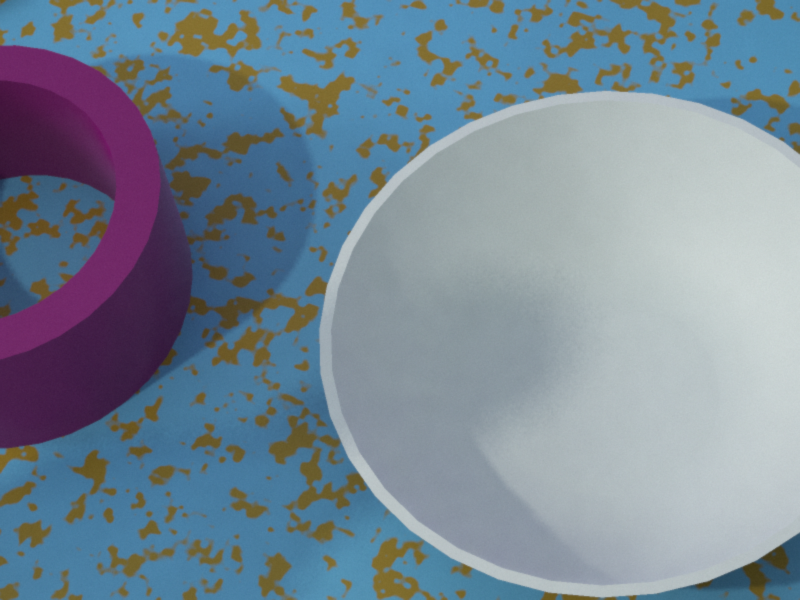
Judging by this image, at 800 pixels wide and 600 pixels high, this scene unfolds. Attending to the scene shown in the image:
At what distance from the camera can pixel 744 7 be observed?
66.3 centimetres

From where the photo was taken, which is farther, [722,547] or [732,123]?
[732,123]

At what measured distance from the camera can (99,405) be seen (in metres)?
0.610

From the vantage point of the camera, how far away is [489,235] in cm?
61.5

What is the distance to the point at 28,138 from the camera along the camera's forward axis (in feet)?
2.100

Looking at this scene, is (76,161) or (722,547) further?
(76,161)

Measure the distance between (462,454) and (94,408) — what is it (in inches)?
3.96

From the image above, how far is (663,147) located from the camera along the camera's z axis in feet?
1.992

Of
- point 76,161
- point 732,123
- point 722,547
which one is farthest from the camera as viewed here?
point 76,161

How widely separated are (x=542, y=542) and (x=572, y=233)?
3.62 inches

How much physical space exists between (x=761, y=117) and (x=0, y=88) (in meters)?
0.213

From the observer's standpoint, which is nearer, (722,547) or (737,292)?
(722,547)

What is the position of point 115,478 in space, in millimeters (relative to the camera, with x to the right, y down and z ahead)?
(-76, 48, 607)

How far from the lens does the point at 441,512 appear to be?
56.9 cm

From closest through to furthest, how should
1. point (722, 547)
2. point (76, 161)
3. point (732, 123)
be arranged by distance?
point (722, 547) < point (732, 123) < point (76, 161)

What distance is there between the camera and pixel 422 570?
58.5 cm

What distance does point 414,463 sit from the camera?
580 mm

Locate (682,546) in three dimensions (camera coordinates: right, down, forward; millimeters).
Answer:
(71, 62, 566)

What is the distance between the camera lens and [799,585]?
573 mm

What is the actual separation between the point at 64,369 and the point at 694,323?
16.8 centimetres

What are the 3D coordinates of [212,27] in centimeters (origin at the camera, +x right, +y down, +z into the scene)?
(-5.6, -8.1, 67.8)

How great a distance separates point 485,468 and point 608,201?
3.24 inches

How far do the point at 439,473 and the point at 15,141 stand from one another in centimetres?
16.0
